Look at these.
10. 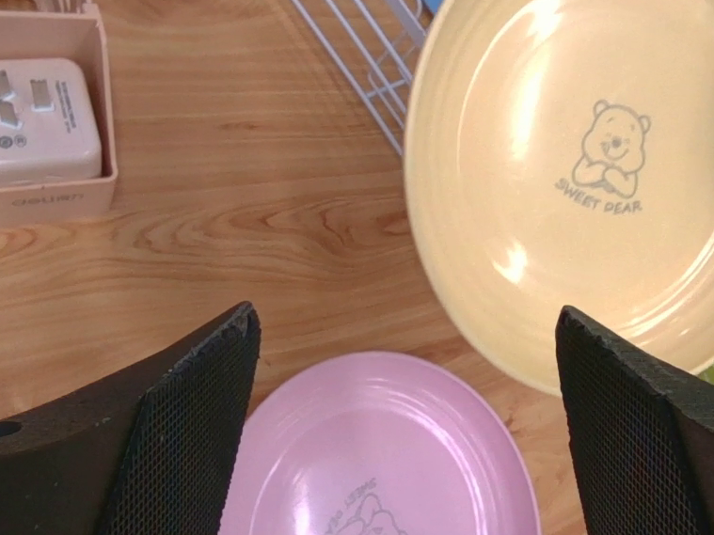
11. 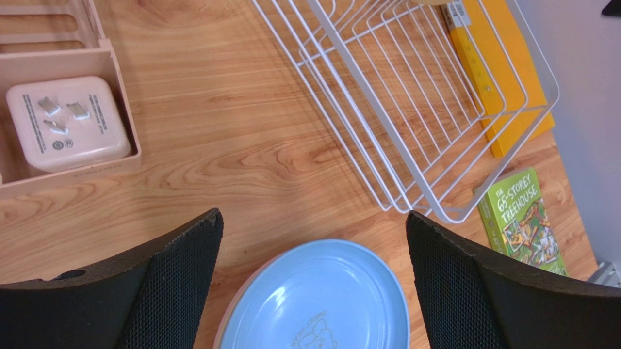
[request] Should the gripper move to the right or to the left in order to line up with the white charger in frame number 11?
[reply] left
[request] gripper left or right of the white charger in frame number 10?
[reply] right
